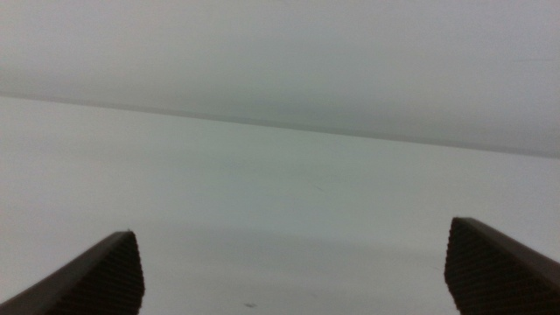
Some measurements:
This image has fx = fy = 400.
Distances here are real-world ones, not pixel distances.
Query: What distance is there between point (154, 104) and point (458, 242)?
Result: Around 634 mm
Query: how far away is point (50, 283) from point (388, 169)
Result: Around 501 mm
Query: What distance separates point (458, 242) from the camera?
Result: Around 112 mm
